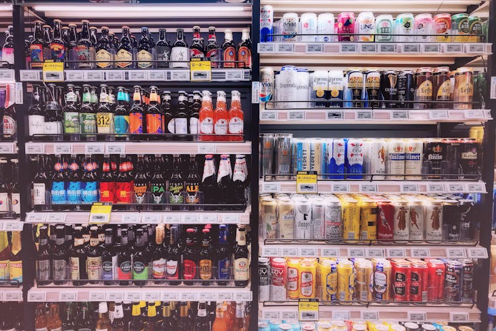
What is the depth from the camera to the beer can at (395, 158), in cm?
219.9
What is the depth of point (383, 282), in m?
2.195
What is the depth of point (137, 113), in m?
2.281
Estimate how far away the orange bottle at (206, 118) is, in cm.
229.3
